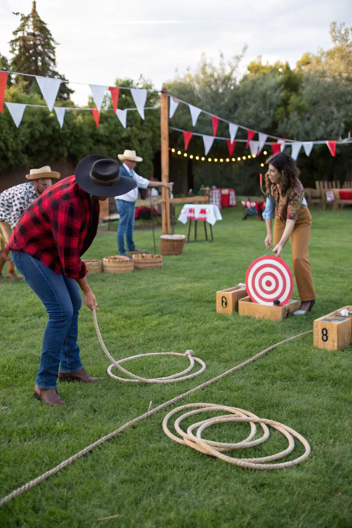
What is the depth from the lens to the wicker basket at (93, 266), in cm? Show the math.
Opposite edges: (84, 262), (102, 262)
Actual span parallel to the image plane ≈ 29.6 cm
Span in pixels = 102 - 84 = 18 px
Focal length ≈ 470 px
Depth = focal length × actual span / span in pixels = 470 × 29.6 / 18 = 772.9 cm
